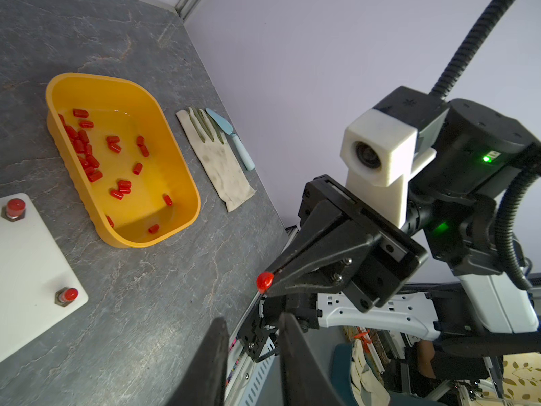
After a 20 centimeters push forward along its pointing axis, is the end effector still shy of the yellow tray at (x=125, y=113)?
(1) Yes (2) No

(1) Yes

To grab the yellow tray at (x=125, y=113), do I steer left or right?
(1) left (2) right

(1) left

